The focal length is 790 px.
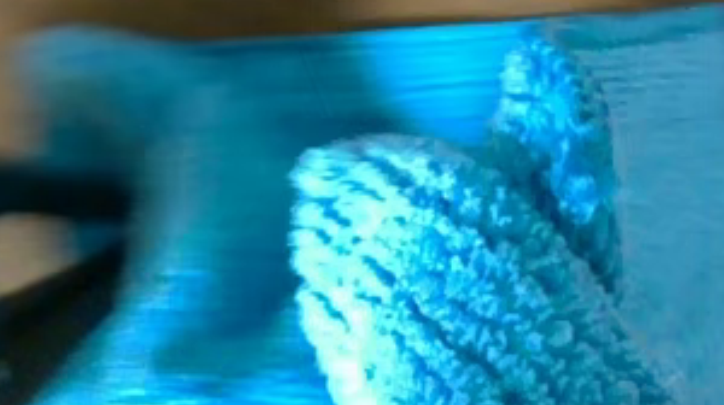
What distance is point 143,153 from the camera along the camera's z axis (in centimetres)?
20.9

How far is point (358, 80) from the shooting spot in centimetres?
19.3

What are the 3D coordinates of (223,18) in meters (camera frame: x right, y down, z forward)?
(-0.034, -0.047, 0.205)

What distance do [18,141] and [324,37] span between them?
97 millimetres

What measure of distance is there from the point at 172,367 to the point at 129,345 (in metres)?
0.012

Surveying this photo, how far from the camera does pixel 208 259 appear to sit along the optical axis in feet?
0.642

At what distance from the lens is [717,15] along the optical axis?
0.162m

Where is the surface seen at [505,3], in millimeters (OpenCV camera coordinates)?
(33, -46, 179)

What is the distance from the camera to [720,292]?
0.517 feet

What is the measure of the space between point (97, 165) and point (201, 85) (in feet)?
0.114

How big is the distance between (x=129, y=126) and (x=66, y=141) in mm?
20

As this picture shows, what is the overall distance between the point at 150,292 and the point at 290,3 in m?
0.079

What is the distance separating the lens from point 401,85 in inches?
7.43

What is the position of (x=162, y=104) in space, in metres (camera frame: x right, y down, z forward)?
(-0.050, -0.025, 0.209)

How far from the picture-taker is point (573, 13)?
17.4 cm

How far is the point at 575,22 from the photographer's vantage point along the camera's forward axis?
0.557ft

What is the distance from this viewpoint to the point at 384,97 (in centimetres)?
19.1

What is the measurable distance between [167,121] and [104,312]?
0.050 m
